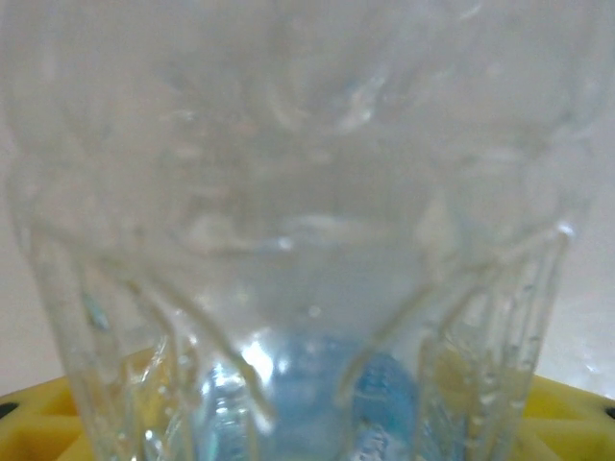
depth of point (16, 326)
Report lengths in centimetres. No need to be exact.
14 centimetres
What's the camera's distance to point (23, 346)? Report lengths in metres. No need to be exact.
0.14 metres
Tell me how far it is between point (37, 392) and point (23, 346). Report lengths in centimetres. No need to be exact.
9 centimetres
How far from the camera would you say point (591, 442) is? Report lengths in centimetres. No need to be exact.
6 centimetres
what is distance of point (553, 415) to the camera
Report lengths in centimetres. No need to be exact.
7 centimetres
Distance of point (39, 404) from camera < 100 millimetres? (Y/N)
Y
